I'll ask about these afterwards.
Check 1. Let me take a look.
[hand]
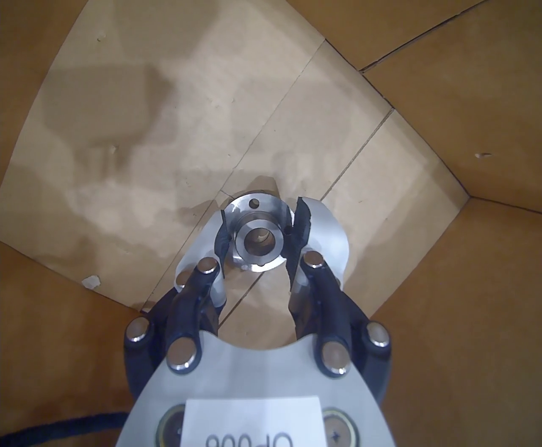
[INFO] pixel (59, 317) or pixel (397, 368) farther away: pixel (397, 368)
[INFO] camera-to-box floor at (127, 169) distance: 11.7 centimeters
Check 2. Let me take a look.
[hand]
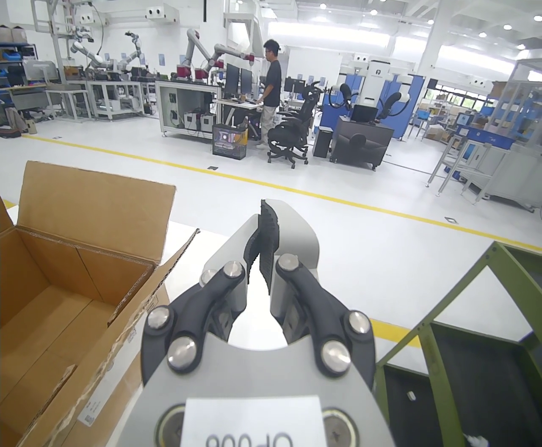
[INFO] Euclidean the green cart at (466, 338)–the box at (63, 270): 105.7 centimeters
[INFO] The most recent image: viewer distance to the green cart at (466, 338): 56.1 centimeters
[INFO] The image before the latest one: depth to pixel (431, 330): 13.6 centimeters
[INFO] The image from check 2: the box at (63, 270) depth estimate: 35.9 centimeters
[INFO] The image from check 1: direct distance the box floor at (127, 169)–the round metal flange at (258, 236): 8.6 centimeters
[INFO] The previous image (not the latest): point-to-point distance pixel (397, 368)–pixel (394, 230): 10.2 centimeters
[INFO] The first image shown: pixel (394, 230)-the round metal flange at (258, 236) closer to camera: the round metal flange at (258, 236)
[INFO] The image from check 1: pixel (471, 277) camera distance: 13.1 centimeters
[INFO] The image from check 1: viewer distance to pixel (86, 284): 13.2 centimeters
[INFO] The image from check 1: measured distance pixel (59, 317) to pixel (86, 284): 2.7 centimeters
